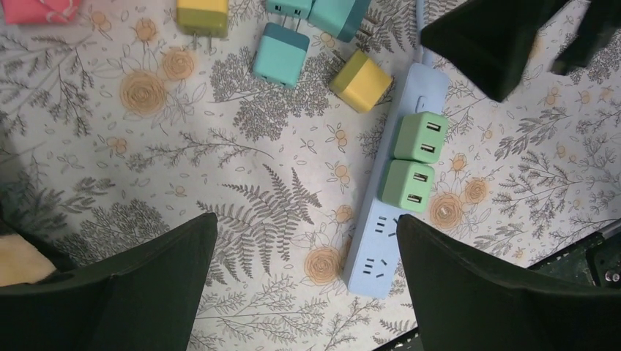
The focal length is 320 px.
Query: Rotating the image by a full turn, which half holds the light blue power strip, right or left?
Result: Right
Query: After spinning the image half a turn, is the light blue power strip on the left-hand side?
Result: Yes
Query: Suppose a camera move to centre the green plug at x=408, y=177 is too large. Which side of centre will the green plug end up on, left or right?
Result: Left
